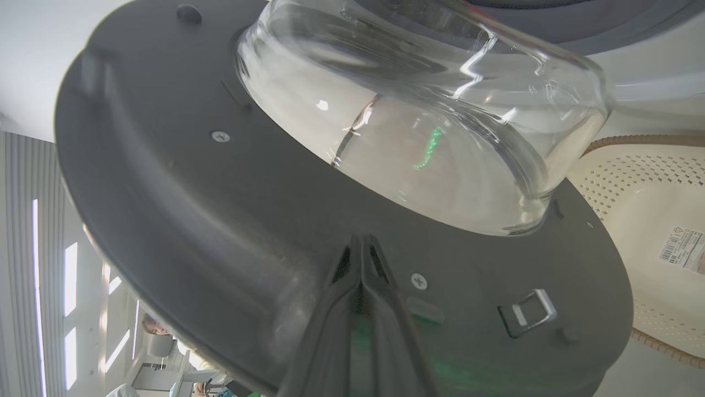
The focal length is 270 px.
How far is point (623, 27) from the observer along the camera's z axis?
0.748 ft

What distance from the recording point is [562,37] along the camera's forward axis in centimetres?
25.8

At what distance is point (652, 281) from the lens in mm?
346

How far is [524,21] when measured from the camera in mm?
268

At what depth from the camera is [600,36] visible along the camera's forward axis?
24.2cm

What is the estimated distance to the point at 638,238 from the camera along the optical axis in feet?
1.150
